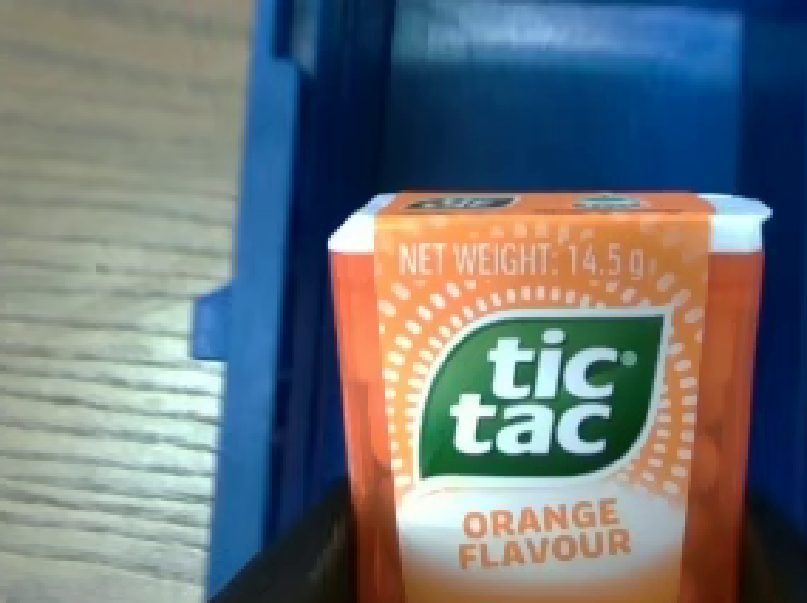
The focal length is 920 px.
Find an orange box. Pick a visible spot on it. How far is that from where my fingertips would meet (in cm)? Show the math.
Where the fingertips would meet: at (532, 540), depth ≈ 9.6 cm
Orange box: at (545, 312), depth ≈ 7.6 cm
Forward = object depth - fingertip depth = 7.6 - 9.6 = -2.0 cm
Right of the fingertips ≈ 0.1 cm
Down from the fingertips ≈ -2.7 cm
Straight-line distance = √(forward² + right² + down²) = √((-2.0)² + 0.1² + (-2.7)²) = 3.4 cm
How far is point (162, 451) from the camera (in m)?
0.200
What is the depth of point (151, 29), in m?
0.211
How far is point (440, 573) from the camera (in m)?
0.079
